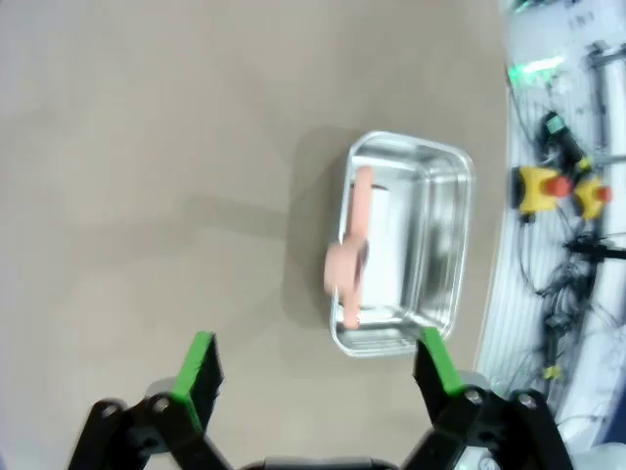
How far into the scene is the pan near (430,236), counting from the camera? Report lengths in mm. 350 mm
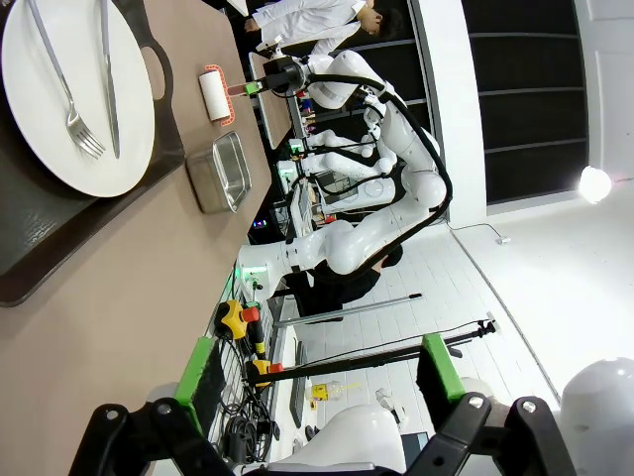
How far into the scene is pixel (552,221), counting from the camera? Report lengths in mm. 4296 mm
